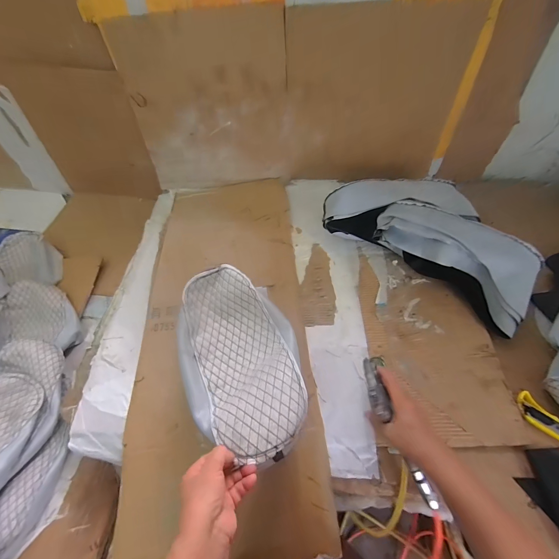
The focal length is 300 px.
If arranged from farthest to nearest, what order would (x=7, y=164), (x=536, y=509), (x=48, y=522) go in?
(x=7, y=164), (x=48, y=522), (x=536, y=509)

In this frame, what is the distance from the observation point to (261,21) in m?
0.66

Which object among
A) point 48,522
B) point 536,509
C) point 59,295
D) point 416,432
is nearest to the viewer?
point 416,432

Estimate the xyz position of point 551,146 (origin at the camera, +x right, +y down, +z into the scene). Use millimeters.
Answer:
(725, -354, 790)

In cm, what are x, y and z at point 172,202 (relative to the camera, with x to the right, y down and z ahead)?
(-33.5, -24.2, 93.0)

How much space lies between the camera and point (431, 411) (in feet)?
1.81

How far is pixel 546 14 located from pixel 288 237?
67.6 cm

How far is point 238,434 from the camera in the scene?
40.0 centimetres

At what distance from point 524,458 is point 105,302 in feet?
3.32

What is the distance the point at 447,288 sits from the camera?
67.5 cm

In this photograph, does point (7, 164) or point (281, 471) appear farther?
point (7, 164)

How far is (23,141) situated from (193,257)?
0.78 m

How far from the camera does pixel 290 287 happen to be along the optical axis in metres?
0.72

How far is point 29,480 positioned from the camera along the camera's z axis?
59.0 cm

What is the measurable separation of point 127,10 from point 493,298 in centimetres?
102.5

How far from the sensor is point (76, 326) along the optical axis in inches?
31.04

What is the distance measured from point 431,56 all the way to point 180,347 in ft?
2.55

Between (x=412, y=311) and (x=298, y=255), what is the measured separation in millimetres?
303

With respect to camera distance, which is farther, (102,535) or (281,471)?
(102,535)

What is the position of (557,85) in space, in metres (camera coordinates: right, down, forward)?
(0.656, -0.459, 0.701)

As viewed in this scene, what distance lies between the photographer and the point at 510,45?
0.65 m

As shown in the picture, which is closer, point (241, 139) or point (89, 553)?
point (89, 553)

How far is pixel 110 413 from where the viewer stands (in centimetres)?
59.6
